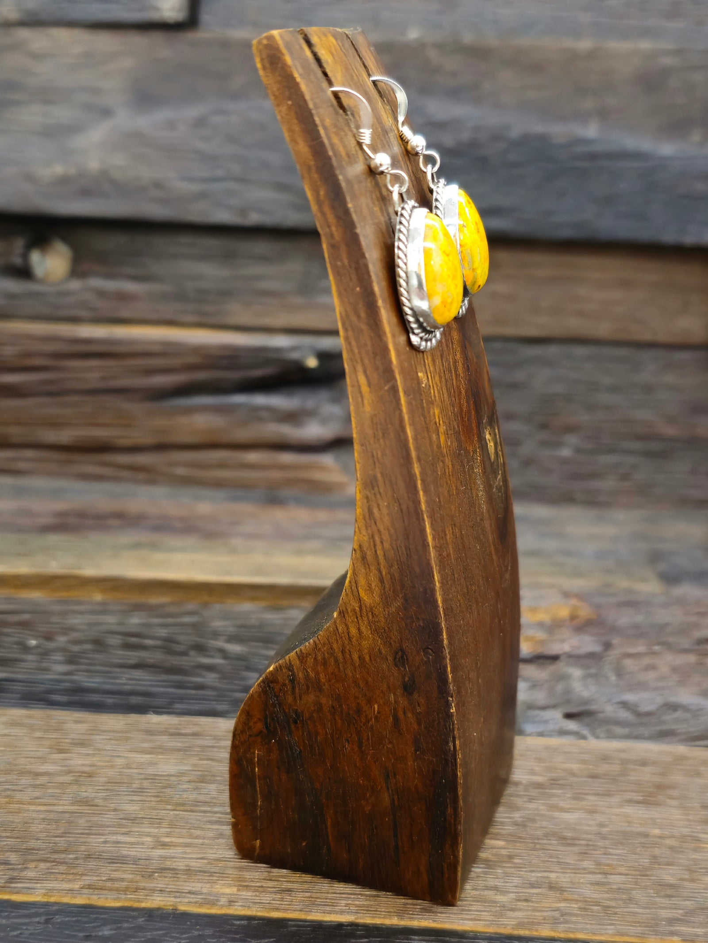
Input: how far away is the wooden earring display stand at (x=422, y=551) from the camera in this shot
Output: approx. 23.8 cm
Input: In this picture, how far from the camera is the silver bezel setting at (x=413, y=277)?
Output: approx. 22.8 cm
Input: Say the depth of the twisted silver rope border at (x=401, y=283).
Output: approx. 22.8 cm
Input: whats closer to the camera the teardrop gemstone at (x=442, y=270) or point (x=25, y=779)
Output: the teardrop gemstone at (x=442, y=270)
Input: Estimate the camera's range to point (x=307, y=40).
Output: approx. 23.2 cm
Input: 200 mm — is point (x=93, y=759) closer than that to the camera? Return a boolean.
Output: false
